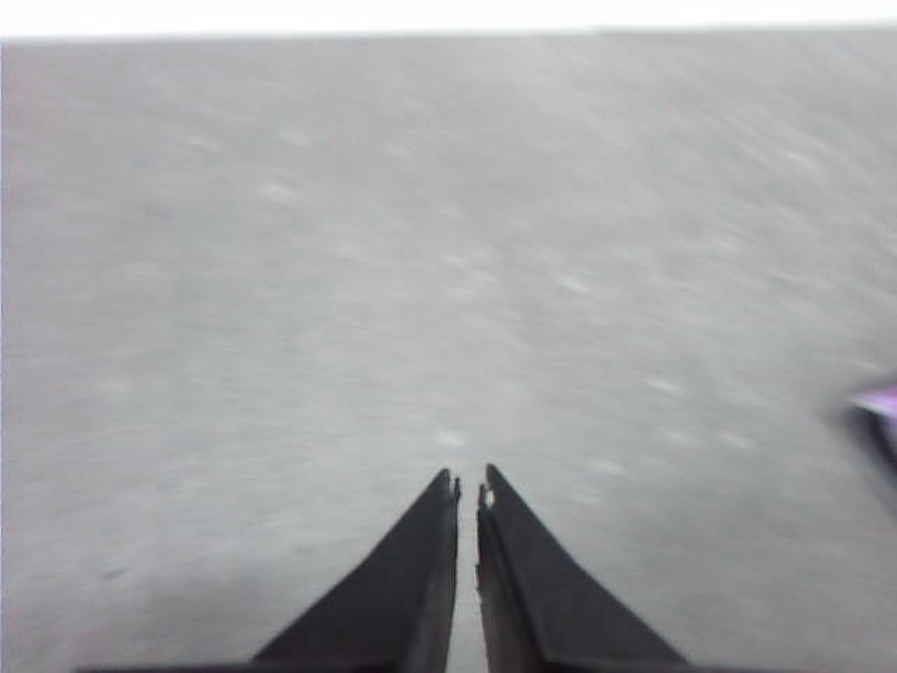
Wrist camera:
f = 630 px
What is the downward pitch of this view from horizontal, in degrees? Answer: 46
